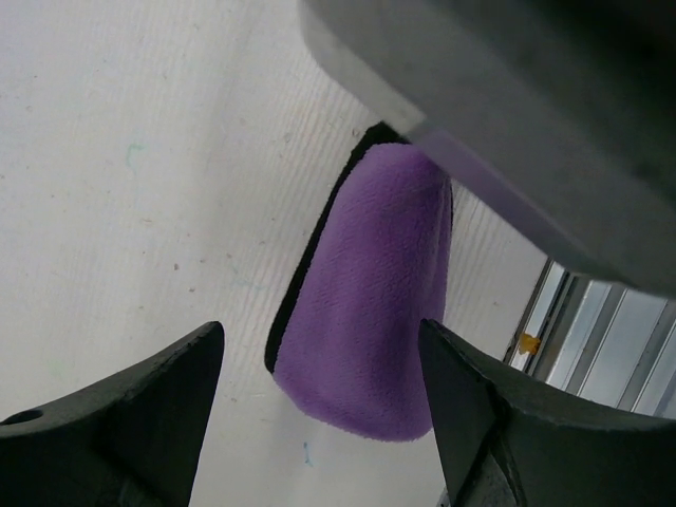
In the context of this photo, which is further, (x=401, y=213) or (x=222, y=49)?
(x=222, y=49)

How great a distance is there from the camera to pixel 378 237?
0.16 m

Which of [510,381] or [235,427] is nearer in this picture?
[510,381]

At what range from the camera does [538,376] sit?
0.742ft

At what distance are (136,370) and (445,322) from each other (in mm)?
163

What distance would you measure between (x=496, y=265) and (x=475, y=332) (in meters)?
0.04

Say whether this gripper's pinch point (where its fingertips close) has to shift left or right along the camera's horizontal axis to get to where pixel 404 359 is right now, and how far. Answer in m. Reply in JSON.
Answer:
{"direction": "right", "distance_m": 0.033}

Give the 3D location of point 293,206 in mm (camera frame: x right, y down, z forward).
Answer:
(-27, -27, 219)

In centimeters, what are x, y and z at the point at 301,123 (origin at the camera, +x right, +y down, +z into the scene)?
(-2.2, -6.9, 21.2)

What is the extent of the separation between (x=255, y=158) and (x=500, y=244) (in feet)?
0.45

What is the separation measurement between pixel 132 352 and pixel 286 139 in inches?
6.01

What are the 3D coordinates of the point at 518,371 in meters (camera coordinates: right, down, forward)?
(0.040, 0.026, 0.094)

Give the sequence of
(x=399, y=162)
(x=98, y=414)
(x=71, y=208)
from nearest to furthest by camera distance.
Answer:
(x=98, y=414)
(x=399, y=162)
(x=71, y=208)

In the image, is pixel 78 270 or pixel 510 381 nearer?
pixel 510 381

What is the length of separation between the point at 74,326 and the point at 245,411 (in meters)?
0.11

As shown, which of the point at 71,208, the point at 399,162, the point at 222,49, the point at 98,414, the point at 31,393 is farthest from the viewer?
the point at 31,393

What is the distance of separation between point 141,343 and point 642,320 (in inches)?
10.84

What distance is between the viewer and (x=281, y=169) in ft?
0.71

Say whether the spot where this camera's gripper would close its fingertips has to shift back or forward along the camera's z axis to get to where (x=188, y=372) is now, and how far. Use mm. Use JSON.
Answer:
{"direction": "back", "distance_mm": 38}

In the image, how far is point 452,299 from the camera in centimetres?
22.0

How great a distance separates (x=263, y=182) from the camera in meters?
0.22

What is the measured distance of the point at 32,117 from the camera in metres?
0.22

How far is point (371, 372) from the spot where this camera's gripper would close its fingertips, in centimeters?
4.1

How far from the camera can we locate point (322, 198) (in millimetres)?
217

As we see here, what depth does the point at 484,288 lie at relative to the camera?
0.714 ft

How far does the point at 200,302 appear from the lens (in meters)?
0.23

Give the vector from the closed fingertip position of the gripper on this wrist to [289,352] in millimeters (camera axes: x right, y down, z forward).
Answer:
(-17, 19, 38)
